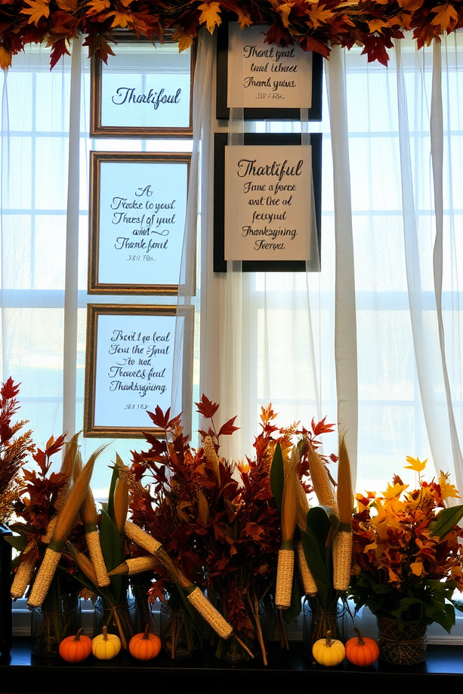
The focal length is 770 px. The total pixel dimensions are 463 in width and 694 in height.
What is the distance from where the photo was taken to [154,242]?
215 cm

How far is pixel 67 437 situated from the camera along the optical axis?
2.14 metres

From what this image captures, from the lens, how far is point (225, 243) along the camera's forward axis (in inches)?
83.5

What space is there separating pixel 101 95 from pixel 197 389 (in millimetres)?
868

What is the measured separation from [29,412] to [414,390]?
3.54ft

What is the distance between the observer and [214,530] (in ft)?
6.40

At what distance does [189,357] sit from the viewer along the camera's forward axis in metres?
2.12

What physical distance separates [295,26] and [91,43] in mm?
560

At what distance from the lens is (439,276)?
206cm

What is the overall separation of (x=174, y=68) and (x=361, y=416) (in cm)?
111

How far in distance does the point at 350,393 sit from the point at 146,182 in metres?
0.81

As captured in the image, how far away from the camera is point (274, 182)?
83.0 inches

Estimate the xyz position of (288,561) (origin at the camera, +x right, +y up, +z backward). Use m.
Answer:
(0.14, -0.53, -1.95)

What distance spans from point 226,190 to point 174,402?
60 centimetres

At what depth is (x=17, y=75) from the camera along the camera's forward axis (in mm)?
2145

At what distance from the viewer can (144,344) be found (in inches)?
85.3

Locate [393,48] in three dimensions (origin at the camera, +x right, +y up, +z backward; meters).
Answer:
(0.45, 0.83, -2.08)

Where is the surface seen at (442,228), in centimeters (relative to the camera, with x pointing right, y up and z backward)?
(58, 32, -208)
